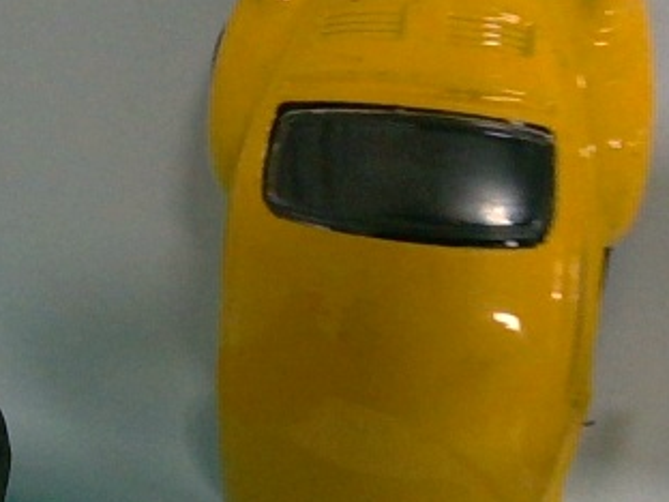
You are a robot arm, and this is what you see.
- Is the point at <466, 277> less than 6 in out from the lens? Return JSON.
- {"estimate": true}
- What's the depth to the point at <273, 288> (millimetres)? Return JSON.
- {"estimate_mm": 81}
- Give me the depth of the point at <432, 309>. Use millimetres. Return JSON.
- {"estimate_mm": 78}
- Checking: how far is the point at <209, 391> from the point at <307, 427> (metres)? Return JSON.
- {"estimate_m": 0.051}
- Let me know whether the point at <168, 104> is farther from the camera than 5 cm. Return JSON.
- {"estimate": true}
